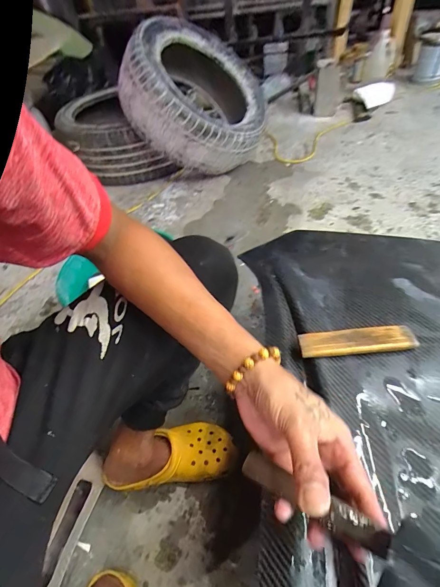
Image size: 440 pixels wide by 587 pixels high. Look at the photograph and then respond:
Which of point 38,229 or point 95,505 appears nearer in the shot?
point 38,229

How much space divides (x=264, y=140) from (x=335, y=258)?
1.166m

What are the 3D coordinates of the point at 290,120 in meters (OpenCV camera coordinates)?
(0.388, -0.959, 1.776)

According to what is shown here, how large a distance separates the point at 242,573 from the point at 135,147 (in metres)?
1.366

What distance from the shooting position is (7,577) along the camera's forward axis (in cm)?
31.3

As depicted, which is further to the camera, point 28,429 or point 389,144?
point 389,144

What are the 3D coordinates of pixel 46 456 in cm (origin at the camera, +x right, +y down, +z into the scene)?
(-20.6, 19.4, 38.1)

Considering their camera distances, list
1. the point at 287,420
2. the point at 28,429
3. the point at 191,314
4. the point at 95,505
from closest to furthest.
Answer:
1. the point at 287,420
2. the point at 191,314
3. the point at 28,429
4. the point at 95,505

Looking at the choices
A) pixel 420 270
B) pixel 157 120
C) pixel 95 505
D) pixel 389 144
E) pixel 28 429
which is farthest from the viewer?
pixel 389 144

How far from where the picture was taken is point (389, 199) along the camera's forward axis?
1186 millimetres

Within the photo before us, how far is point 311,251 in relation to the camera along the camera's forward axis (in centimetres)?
60.5

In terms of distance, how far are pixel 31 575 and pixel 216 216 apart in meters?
1.079

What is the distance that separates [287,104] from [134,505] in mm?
2051

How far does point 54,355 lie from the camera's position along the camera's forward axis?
0.424 metres

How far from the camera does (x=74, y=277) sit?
0.754m

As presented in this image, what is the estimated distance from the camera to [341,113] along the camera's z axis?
1.798 metres

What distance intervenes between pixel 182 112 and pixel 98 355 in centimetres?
100.9

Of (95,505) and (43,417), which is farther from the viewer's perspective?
(95,505)

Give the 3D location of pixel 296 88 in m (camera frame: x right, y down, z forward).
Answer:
(0.485, -1.304, 2.039)

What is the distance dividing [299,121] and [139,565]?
1.850m

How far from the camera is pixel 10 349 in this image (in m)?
0.456

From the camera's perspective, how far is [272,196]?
4.292 ft

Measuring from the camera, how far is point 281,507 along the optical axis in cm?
26.4
